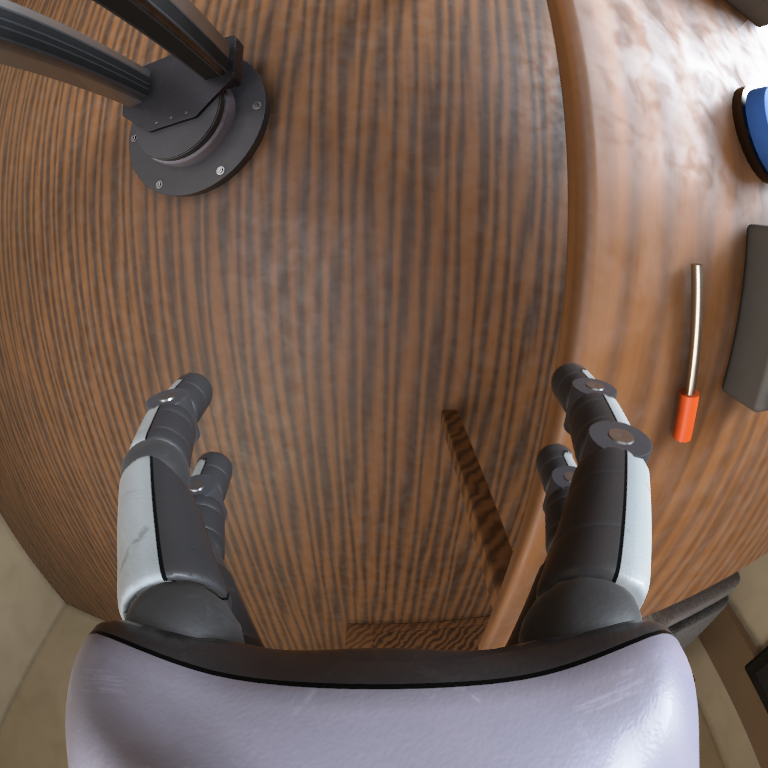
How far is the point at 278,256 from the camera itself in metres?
0.944

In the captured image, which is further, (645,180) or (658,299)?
(658,299)

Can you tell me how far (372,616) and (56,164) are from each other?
8.401 ft

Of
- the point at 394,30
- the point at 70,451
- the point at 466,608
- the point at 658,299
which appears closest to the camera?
the point at 658,299

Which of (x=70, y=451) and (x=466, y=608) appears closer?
(x=70, y=451)

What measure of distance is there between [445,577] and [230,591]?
5.511 ft

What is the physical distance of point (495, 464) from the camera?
1225mm

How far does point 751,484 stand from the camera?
323 millimetres

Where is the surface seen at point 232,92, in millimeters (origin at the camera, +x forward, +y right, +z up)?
(700, -430, 828)

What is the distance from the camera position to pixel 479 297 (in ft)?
3.263

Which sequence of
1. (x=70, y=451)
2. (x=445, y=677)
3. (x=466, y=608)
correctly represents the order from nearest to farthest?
(x=445, y=677) → (x=70, y=451) → (x=466, y=608)

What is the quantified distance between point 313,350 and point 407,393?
1.054ft

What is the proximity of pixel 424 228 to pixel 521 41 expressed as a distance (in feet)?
2.414

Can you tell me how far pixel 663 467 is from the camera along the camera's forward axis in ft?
0.963

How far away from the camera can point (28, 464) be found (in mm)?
1286

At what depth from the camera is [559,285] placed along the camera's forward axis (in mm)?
975

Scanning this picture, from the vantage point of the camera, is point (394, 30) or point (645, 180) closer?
point (645, 180)

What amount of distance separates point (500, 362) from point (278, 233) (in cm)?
77.5

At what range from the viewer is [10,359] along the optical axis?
3.408 feet

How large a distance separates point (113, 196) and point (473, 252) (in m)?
1.201

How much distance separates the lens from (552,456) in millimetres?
131

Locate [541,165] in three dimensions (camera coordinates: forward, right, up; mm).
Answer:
(833, 463, 642)

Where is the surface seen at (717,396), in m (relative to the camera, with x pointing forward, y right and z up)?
(0.261, 0.359, -0.013)
